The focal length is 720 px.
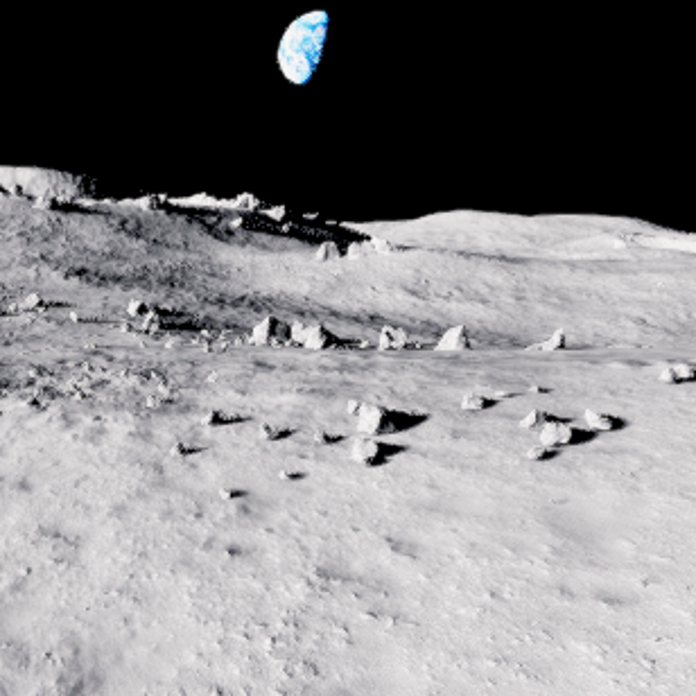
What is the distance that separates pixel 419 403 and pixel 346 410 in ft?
4.64

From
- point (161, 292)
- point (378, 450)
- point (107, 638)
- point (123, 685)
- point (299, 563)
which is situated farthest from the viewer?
point (161, 292)

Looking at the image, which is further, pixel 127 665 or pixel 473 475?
pixel 473 475

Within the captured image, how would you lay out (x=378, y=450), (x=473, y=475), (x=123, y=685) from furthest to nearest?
(x=378, y=450) > (x=473, y=475) > (x=123, y=685)

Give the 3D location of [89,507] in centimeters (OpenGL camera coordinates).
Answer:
(-389, -241, -1022)

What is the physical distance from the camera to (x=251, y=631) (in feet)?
23.7

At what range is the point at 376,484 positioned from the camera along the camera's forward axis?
10896mm

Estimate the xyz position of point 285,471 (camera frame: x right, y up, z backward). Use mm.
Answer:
(-1005, -1962, -11250)

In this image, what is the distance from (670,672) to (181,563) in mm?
5146

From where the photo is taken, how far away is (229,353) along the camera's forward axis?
1027 inches

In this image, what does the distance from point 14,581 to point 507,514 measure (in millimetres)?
6327

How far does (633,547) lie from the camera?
28.6 feet

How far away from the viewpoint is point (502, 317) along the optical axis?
222 feet

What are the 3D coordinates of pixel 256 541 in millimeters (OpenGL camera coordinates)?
(-1190, -2512, -9085)

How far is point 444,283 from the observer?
3204 inches

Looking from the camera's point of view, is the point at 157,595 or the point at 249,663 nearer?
the point at 249,663

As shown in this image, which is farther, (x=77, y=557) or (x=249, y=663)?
(x=77, y=557)

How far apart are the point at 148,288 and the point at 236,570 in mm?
64406

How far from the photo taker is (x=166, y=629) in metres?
7.26

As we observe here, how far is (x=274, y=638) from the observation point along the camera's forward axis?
7.12 m

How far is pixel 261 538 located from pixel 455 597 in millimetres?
2617

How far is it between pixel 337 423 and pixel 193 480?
3490mm

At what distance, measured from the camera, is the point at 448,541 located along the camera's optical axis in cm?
906
